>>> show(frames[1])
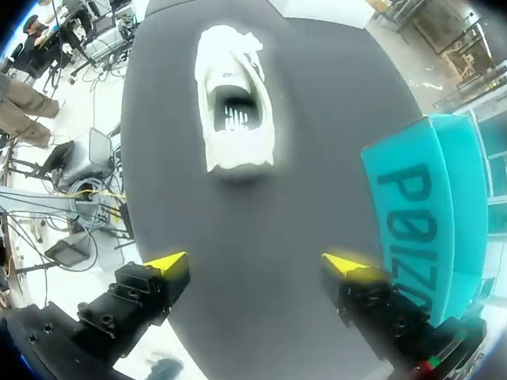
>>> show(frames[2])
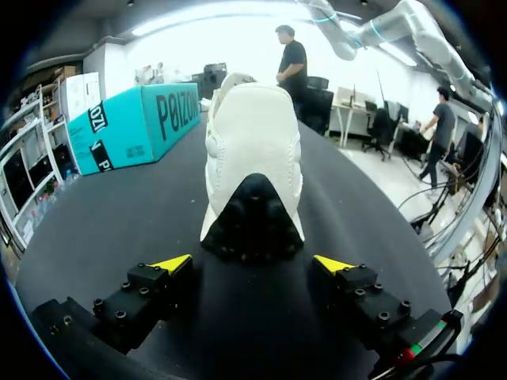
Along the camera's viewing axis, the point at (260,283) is 113mm out.
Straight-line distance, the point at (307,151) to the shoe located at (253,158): 256mm.
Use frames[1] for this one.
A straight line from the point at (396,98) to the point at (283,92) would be 303mm long.
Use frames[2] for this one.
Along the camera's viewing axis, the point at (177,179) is 233mm out.
